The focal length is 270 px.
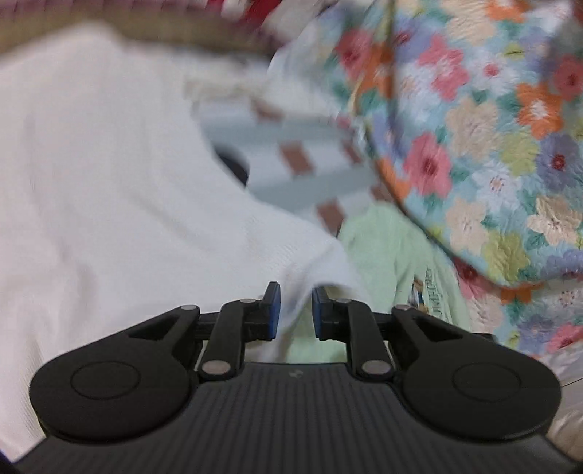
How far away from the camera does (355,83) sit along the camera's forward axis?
0.68 m

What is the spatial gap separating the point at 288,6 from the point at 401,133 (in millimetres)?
432

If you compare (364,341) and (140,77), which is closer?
(364,341)

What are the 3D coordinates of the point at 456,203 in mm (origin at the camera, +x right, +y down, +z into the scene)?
(408, -61, 598)

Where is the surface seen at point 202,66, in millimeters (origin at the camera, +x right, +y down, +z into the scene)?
(-195, -340, 482)

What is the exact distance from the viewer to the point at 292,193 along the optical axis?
451mm

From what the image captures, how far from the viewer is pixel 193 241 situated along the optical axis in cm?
29.8

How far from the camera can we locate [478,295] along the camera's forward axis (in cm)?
60.6

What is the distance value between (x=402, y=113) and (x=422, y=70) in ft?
0.44

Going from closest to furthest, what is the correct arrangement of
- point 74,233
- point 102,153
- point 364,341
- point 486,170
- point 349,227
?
point 364,341 < point 74,233 < point 102,153 < point 349,227 < point 486,170

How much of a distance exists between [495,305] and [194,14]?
3.307 ft

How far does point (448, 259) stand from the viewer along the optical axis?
60.5 cm

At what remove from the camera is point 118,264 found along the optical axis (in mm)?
233

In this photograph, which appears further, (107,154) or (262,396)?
(107,154)

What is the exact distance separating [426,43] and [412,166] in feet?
1.14

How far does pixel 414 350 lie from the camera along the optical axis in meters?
0.07

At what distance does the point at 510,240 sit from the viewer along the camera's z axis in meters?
0.55

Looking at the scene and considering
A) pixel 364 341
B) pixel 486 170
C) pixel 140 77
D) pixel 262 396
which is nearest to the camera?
pixel 262 396

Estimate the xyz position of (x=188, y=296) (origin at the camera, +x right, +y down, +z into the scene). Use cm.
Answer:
(-11.1, 7.2, 26.4)

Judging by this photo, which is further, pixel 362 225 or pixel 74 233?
pixel 362 225

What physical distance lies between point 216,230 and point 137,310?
0.444 ft

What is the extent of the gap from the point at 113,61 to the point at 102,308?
36.4cm

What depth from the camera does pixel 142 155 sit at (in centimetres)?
29.9
